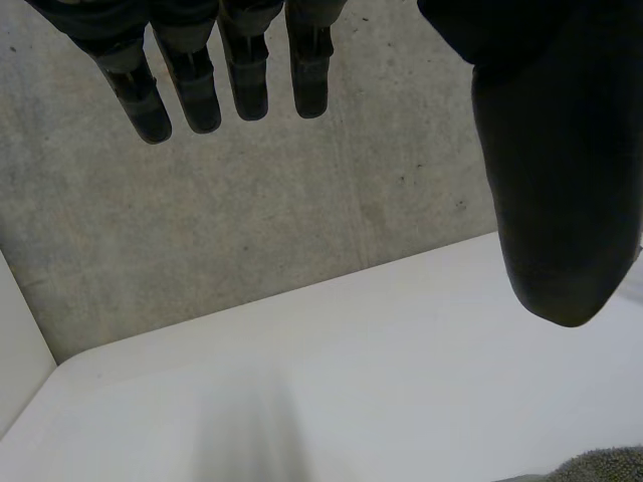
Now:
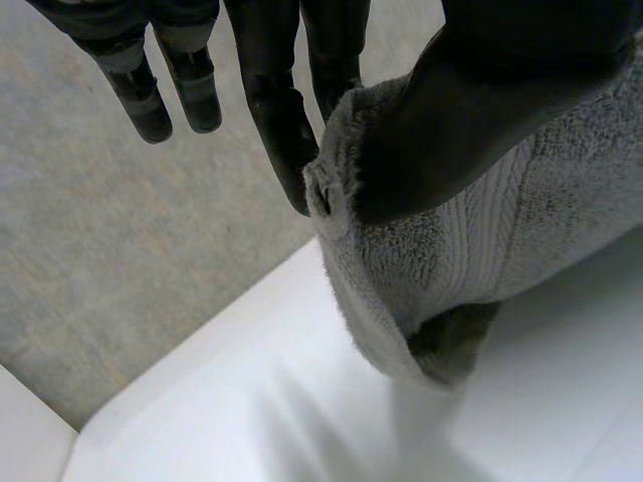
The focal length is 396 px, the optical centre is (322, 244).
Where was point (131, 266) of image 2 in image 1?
[151, 248]
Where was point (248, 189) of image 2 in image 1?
[276, 221]
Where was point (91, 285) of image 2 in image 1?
[114, 251]
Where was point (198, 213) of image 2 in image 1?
[225, 225]
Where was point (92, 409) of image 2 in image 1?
[76, 349]
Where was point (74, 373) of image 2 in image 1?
[73, 315]
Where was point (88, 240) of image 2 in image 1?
[126, 214]
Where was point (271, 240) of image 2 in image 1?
[279, 271]
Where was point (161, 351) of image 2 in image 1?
[148, 326]
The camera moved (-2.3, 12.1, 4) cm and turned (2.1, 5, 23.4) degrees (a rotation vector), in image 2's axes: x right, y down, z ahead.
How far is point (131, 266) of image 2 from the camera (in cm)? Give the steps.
In image 1: (151, 248)
Lens distortion: small
Without the rotation = (151, 248) rotated by (-2.1, -5, -23.4) degrees = (128, 341)
Disparity in y = 341 - 266 = 75 px
Pixels from centre = 341 - 244 = 97 px
Depth = (focal length * move down - pixels from centre * move ahead) / disparity = (396 * 12.1 - 97 * 4) / 75 = (4791.6 - 388) / 75 = 4403.6 / 75 = 58.7 cm
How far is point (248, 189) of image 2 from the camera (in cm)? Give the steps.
In image 1: (276, 221)
Lens distortion: small
Without the rotation = (276, 221) rotated by (-2.1, -5, -23.4) degrees = (239, 262)
Disparity in y = 262 - 189 = 73 px
Pixels from centre = 262 - 244 = 18 px
Depth = (focal length * move down - pixels from centre * move ahead) / disparity = (396 * 12.1 - 18 * 4) / 73 = (4791.6 - 72) / 73 = 4719.6 / 73 = 64.7 cm
